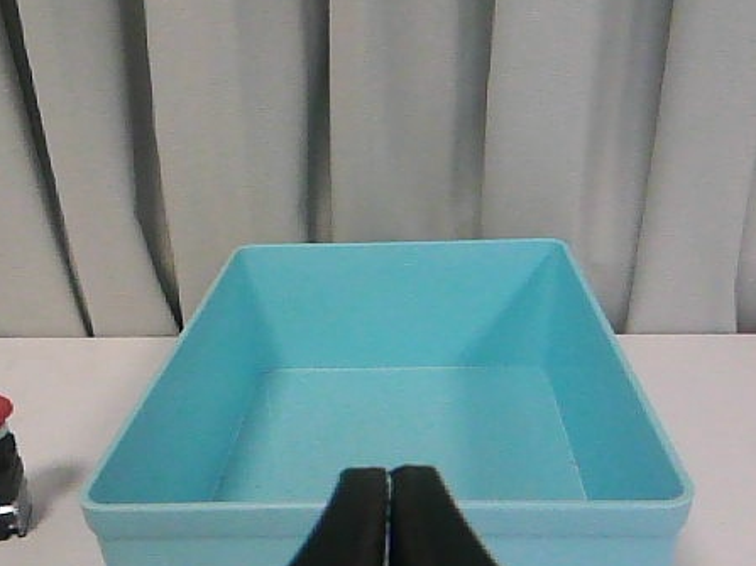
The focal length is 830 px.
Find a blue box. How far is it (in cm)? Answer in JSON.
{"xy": [467, 359], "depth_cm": 61.8}
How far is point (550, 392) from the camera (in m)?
0.582
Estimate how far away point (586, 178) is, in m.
0.604
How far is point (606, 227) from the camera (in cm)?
62.7
